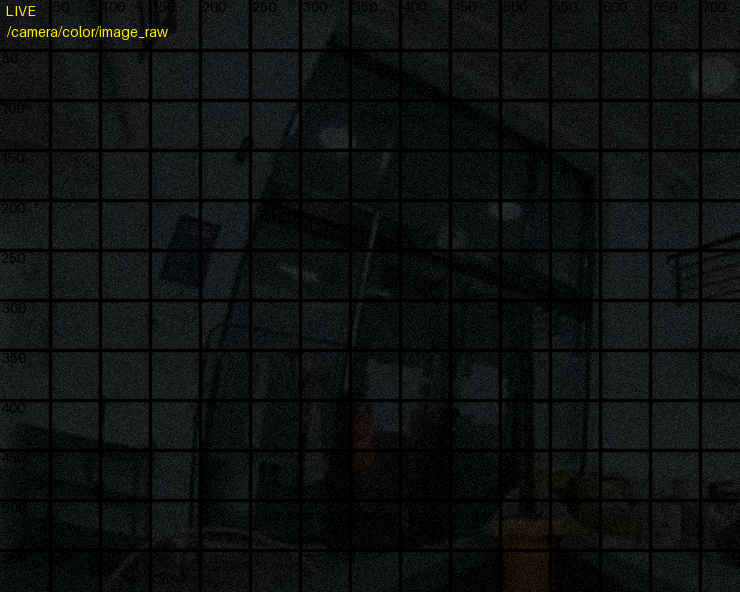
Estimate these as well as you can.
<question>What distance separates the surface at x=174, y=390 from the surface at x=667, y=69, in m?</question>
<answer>5.87</answer>
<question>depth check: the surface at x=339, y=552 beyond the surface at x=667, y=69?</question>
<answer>no</answer>
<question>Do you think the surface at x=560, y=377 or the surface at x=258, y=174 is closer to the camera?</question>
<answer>surface at x=258, y=174</answer>
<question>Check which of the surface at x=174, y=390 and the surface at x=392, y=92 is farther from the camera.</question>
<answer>surface at x=392, y=92</answer>
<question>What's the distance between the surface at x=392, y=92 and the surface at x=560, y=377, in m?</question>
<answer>3.50</answer>
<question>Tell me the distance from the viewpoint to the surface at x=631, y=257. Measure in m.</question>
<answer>3.89</answer>
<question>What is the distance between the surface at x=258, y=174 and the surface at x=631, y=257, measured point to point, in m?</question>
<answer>4.03</answer>
